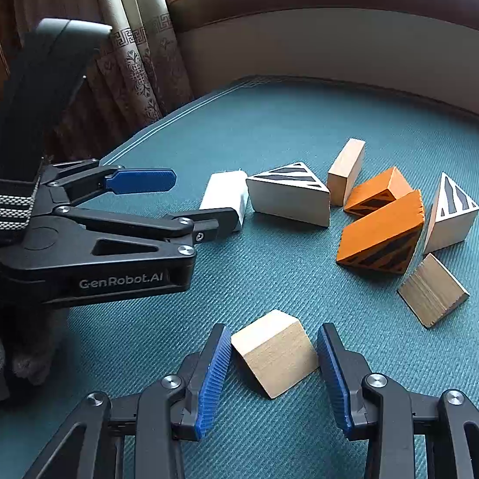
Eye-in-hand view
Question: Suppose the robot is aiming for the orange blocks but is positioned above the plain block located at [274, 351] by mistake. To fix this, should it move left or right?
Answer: right

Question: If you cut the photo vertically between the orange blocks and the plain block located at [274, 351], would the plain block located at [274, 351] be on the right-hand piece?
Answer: no

